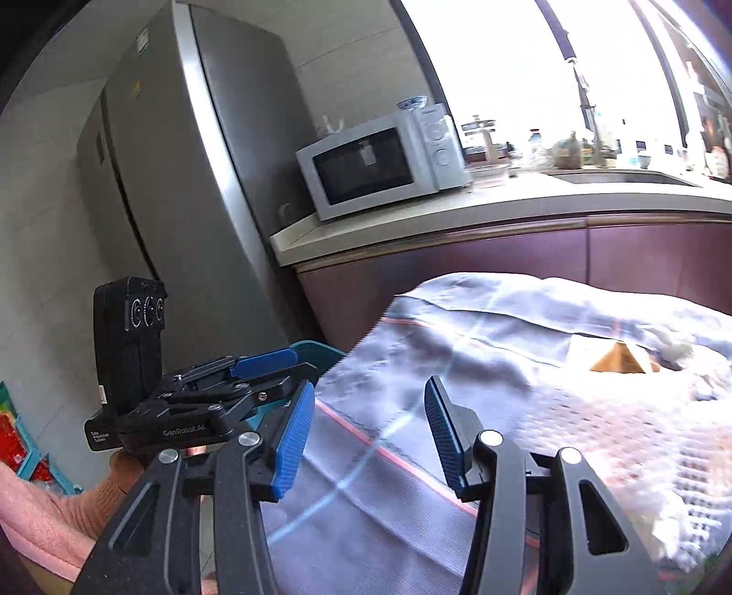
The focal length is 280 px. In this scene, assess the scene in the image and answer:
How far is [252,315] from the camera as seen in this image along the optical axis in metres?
0.726

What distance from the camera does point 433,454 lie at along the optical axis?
193 mm

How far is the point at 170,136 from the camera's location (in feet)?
1.576

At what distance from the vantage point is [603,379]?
181mm

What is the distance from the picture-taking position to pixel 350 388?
28.8 cm

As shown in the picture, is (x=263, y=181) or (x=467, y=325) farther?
(x=263, y=181)

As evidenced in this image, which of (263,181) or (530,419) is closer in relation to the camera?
(530,419)

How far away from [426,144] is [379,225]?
0.292 metres

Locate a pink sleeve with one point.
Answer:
(41, 517)

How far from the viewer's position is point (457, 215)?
1.713 ft

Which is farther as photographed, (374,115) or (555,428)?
(374,115)

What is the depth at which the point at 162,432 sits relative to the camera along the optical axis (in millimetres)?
108

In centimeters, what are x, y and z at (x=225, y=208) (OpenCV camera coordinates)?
(-33.6, -25.7, 56.5)

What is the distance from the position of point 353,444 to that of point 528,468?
0.182 meters

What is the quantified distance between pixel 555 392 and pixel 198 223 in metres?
0.792

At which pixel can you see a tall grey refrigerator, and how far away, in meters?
(192, 183), 0.547 meters

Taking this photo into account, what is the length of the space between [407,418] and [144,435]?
20.2 cm

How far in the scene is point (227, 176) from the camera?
1.845 feet

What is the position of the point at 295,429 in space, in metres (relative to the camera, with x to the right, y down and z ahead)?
(-0.025, 0.039, 0.089)
